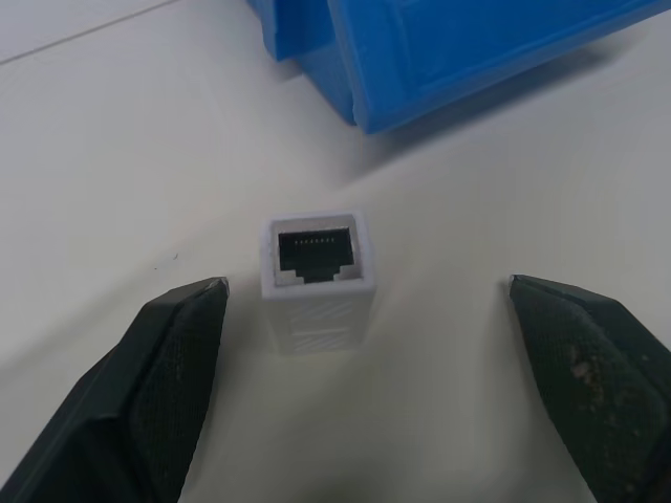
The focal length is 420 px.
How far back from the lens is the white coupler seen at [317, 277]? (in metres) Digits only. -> 0.083
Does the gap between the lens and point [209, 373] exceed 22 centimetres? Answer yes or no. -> No
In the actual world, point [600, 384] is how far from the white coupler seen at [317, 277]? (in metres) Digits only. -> 0.052
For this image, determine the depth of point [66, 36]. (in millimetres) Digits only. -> 163
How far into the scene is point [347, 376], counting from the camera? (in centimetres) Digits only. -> 9.8
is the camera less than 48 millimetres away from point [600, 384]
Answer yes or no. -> No
